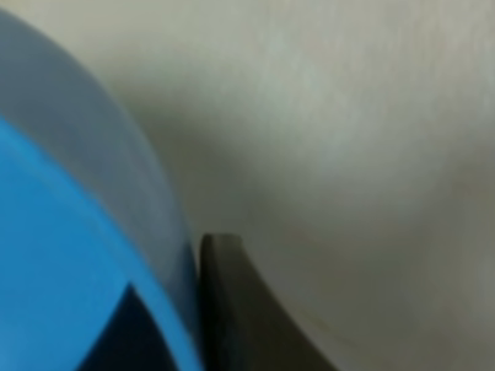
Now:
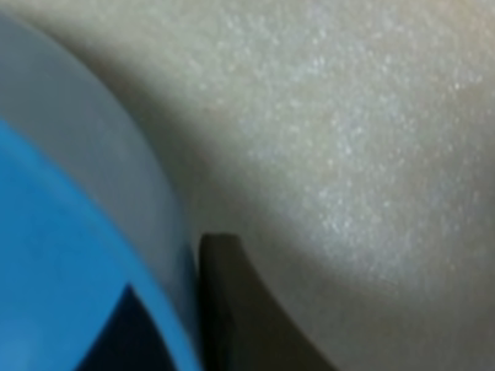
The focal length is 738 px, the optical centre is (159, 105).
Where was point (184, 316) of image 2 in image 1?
on the gripper
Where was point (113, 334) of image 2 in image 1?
on the gripper
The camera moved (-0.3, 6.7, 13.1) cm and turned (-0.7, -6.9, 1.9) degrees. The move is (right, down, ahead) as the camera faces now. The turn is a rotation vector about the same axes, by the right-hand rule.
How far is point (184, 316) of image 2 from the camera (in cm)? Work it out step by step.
In image 1: it moves with the camera, so can't triangulate
Depth ~ 9.6 cm
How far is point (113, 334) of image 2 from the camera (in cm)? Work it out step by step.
In image 1: it moves with the camera, so can't triangulate
Depth ~ 8.8 cm
